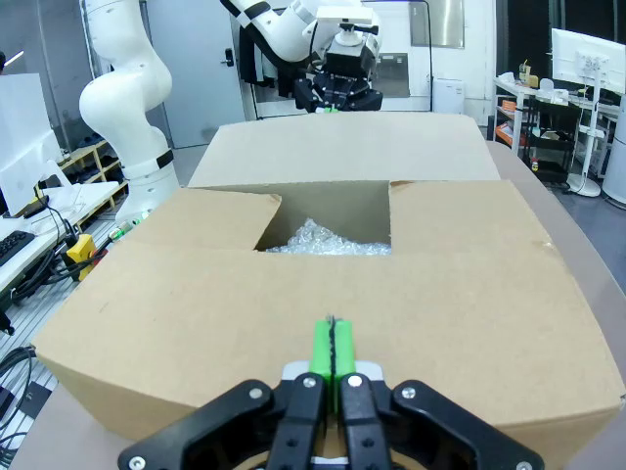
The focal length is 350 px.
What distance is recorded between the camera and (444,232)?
242 mm

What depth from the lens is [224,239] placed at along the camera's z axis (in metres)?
0.277

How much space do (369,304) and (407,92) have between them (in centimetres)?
397.8

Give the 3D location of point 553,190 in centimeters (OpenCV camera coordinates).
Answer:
(193.5, -42.9, 233.0)

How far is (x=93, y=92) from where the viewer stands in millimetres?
484

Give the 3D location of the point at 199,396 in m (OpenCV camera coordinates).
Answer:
(-0.054, 0.072, 0.147)

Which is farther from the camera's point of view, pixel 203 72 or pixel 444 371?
pixel 203 72

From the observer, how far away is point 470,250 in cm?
22.1

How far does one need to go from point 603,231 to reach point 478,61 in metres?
2.489

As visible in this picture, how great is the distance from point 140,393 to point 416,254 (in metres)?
0.183

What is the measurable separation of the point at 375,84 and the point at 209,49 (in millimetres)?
1903

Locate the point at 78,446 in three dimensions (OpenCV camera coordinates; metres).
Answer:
(-0.200, 0.173, 0.211)

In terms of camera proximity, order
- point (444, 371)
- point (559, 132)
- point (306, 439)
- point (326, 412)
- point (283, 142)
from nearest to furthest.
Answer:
point (306, 439) < point (326, 412) < point (444, 371) < point (283, 142) < point (559, 132)

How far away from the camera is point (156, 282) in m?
0.222

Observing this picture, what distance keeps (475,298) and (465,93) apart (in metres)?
4.139

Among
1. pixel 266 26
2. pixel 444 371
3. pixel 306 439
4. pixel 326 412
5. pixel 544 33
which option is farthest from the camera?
pixel 544 33

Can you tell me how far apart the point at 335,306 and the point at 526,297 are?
4.44 inches

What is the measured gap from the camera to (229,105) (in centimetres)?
374.4

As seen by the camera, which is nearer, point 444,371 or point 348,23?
point 444,371

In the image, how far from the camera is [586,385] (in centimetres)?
12.0

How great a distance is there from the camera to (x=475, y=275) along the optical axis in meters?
0.198

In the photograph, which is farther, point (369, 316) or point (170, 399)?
point (369, 316)

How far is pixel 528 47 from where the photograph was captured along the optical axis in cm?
296.1
